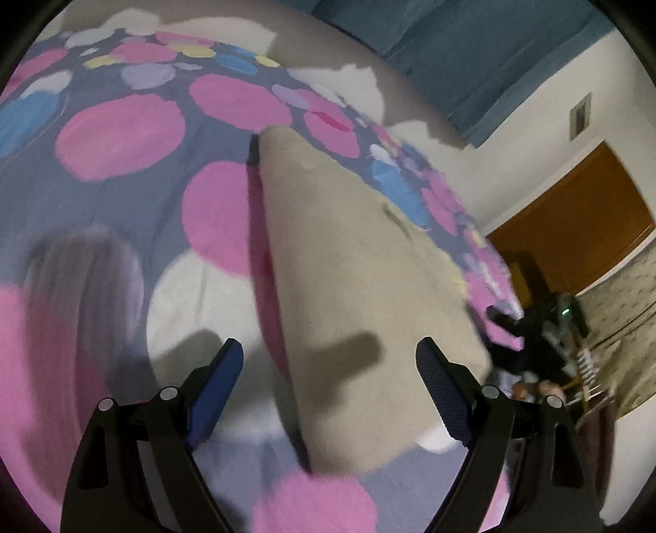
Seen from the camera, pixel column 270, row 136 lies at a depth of 20.9 cm.
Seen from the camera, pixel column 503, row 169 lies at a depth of 107.8 cm.
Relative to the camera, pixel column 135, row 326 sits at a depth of 9.4 cm.
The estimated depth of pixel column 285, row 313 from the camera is 13.8 cm.
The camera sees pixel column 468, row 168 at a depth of 100.7 cm.
